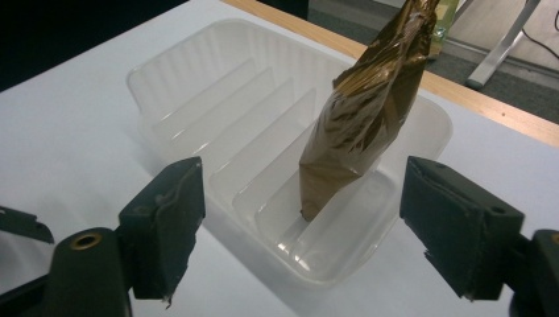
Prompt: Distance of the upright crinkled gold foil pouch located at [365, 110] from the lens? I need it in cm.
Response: I'd say 12.3 centimetres.

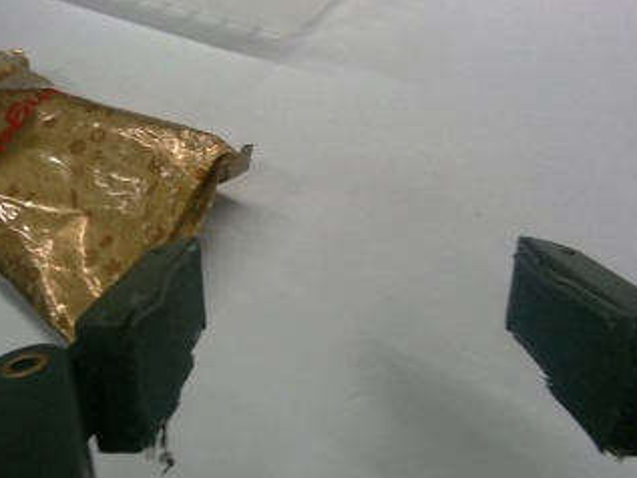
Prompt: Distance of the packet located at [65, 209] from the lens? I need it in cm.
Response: I'd say 15.1 centimetres.

